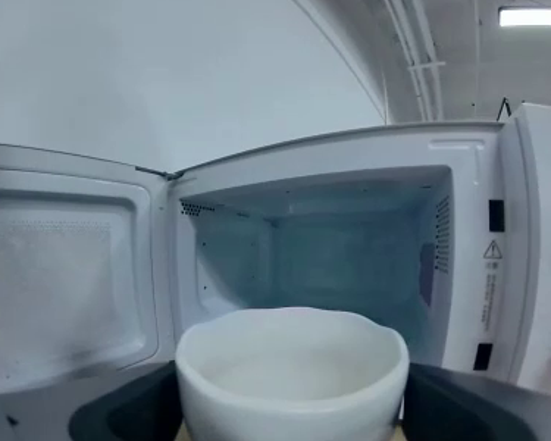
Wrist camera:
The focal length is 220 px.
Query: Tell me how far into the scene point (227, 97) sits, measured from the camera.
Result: Its depth is about 24.0 inches.
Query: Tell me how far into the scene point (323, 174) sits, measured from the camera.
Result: Its depth is about 7.2 inches.
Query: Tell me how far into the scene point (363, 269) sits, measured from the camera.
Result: Its depth is about 15.7 inches.
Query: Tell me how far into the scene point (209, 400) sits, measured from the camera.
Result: Its depth is about 2.3 inches.
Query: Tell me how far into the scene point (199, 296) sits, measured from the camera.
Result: Its depth is about 11.6 inches.
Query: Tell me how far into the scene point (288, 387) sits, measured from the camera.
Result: Its depth is about 3.9 inches.
